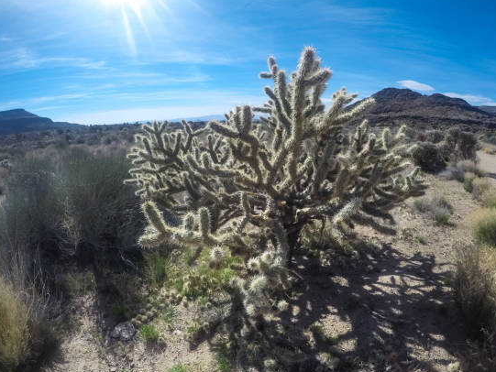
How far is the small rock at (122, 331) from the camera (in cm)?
348.0
